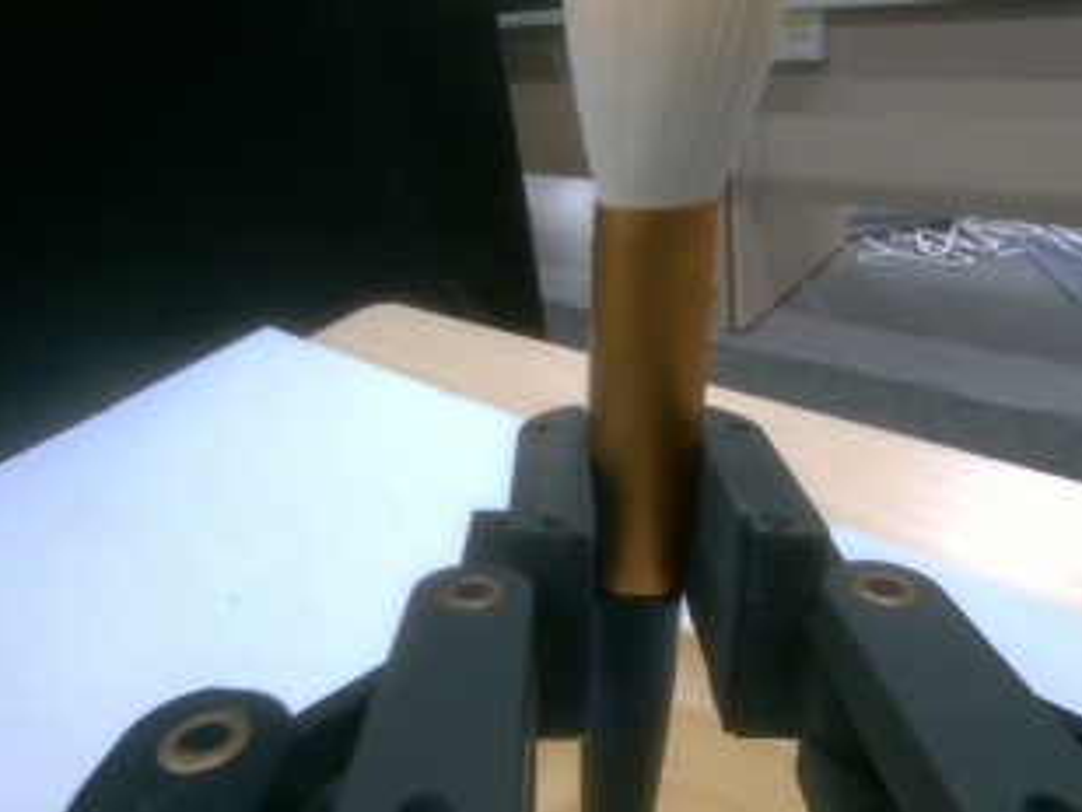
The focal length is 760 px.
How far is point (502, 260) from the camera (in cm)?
140.5
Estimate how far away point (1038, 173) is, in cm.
129.1
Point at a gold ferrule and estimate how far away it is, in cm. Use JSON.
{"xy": [653, 243], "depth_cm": 8.5}
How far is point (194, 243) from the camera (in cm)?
104.5
